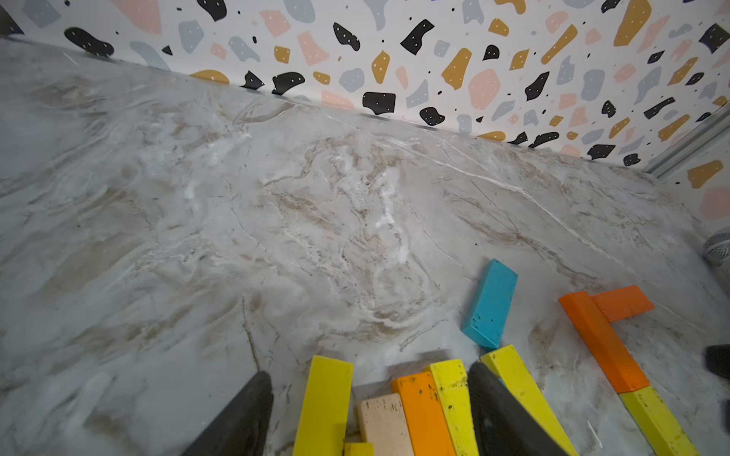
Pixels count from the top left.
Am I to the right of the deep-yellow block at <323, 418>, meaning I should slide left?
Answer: yes
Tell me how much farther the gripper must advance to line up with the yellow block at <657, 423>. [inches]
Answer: 2.5 in
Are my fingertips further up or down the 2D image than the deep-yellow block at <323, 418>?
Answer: up
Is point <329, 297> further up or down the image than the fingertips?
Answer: up
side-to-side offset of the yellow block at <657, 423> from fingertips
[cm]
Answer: right by 25.3 cm
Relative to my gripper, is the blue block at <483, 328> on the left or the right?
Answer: right
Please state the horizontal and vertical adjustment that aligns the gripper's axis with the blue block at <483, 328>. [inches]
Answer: right by 4.2 in, down by 3.2 in
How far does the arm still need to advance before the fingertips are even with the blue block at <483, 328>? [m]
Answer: 0.105 m
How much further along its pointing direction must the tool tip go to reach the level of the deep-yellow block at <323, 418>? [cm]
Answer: 3.3 cm
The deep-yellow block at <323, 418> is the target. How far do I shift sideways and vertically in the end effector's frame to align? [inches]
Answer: left by 0.9 in, down by 3.2 in
